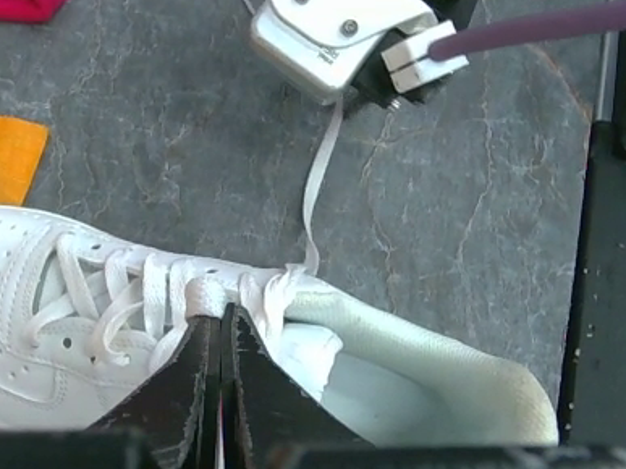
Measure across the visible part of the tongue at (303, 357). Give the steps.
Real span ≈ 1.9 cm
Endpoints: (279, 347), (330, 368)
Span in the image = √((330 - 279)² + (368 - 347)²) = 55 px
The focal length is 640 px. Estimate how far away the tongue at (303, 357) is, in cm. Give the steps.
Distance = focal length × real span / span in the image = 640 × 1.9 / 55 = 22.1 cm
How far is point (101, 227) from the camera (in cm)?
33.7
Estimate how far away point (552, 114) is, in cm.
42.6
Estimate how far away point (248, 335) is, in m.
0.127
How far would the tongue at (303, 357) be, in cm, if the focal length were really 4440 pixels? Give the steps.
Distance = focal length × real span / span in the image = 4440 × 1.9 / 55 = 153.4 cm
